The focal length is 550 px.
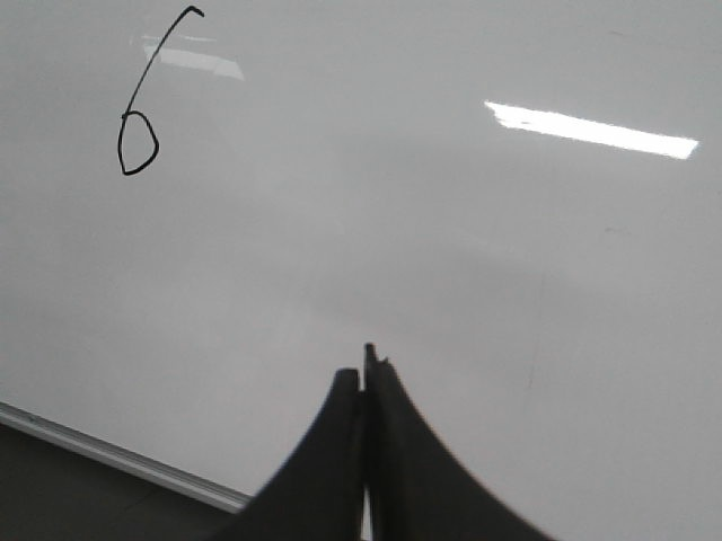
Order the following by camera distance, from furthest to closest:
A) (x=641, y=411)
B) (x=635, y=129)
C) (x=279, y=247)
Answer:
(x=279, y=247)
(x=641, y=411)
(x=635, y=129)

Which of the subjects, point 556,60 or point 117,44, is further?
point 117,44

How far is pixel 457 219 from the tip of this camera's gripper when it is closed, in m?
0.22

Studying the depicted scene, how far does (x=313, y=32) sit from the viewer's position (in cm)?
33.1

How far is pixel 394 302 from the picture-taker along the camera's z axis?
1.135ft

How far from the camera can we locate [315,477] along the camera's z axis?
75 millimetres

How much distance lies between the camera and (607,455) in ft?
1.07

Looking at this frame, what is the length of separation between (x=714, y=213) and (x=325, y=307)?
0.734 feet

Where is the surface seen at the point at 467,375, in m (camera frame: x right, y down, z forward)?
(0.068, 0.073, 0.341)

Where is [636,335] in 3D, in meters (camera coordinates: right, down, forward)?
(0.155, 0.043, 0.310)

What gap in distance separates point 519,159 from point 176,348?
265 millimetres

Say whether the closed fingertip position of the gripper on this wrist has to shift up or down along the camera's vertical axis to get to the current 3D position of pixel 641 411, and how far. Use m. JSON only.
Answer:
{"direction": "down", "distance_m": 0.055}

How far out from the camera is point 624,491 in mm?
326

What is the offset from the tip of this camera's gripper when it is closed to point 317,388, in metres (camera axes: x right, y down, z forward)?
(-0.030, 0.056, 0.256)

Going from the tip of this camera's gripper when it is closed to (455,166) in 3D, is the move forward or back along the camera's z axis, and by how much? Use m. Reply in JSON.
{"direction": "forward", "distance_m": 0.205}

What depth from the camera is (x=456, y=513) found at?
6.5 cm

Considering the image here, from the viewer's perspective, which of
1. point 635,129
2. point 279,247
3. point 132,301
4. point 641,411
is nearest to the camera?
point 635,129

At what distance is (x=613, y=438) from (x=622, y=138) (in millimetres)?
170

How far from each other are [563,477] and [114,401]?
0.32 metres

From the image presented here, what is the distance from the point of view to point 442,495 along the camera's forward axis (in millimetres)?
69

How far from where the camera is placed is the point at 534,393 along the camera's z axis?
33.1 centimetres

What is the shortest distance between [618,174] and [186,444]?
0.34 m

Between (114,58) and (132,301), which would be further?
(132,301)

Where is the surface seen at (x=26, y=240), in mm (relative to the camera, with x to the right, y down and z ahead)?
(-248, -13, 421)

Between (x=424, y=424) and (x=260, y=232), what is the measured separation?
287mm

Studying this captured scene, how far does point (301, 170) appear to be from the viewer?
348mm

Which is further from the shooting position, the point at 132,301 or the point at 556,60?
the point at 132,301
